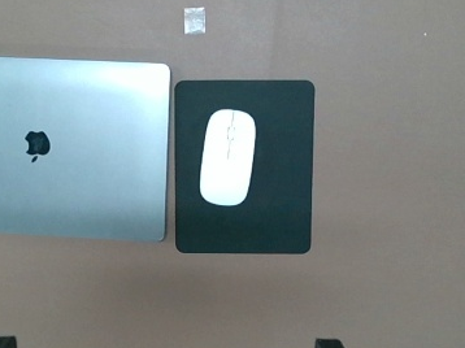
To pick up the white mouse at (x=230, y=129), how wide is it across in inches? -> approx. 2.3 inches
Please report the distance between the lens and the small pale scrap at (x=192, y=14). Report lengths in inches. -> approx. 22.9 inches
Where along the depth axis is the white mouse at (x=230, y=129), counting from the camera in inches? -> approx. 23.4 inches
In this picture, how far from the camera is the silver laptop at (x=34, y=147) in inches? -> approx. 23.5 inches
